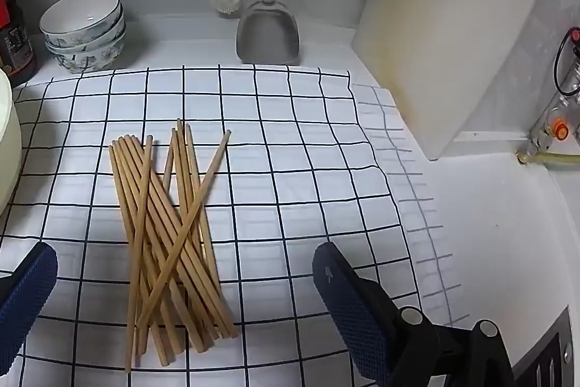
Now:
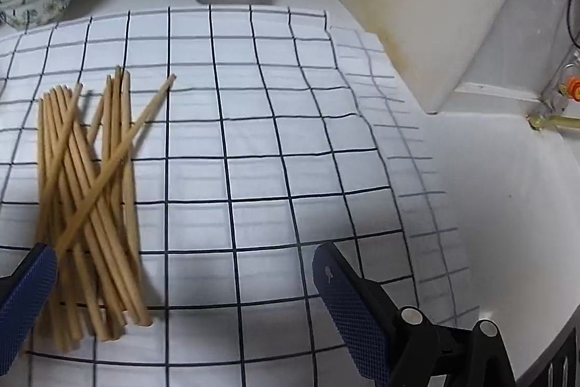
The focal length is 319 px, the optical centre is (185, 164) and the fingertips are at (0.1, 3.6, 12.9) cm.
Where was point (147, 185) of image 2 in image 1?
[219, 228]
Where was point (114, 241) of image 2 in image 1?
[202, 274]
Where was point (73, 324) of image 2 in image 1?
[173, 342]
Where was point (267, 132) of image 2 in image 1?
[308, 183]
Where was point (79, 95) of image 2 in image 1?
[150, 146]
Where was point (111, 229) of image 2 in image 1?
[199, 265]
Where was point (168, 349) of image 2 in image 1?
[246, 354]
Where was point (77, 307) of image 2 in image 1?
[175, 328]
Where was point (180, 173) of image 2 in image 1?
[244, 217]
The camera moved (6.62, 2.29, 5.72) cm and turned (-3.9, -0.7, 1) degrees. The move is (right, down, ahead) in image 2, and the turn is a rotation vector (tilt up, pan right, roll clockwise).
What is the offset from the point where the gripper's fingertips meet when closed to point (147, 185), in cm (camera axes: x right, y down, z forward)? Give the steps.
Match in image 1: (219, 228)
Lens distortion: small
Corrected for the turn = (219, 228) rotated by (3.9, 0.7, -1) degrees = (223, 205)
Parallax in x = 223 − 147 = 76 px
Pixels from centre = 223 − 185 = 38 px
Depth = (focal length × move right − pixels from centre × move ahead) / parallax = (319 × 6.62 − 38 × 5.72) / 76 = (2111.78 − 217.36) / 76 = 1894.42 / 76 = 24.9 cm
Right of the camera = (x − centre x) × depth / focal length = (147 − 185) × 24.9 / 319 = -3.0 cm
Down from the camera = (y − centre y) × depth / focal length = (185 − 164) × 24.9 / 319 = 1.6 cm
Offset = (right, down, depth) − fingertips = (-3.0, 1.6, 24.9) − (0.1, 3.6, 12.9) = (-3.1, -2.0, 12.0) cm
Between the fingers? no
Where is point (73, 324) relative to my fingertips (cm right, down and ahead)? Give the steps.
Match in image 1: (173, 342)
Lens distortion: too large to triangulate
Depth ≈ 17.7 cm
Right of the camera ≈ -7.2 cm
Down from the camera ≈ 10.2 cm
Offset = (right, down, depth) − fingertips = (-7.2, 10.2, 17.7) − (0.1, 3.6, 12.9) = (-7.3, 6.6, 4.8) cm
Between the fingers? no
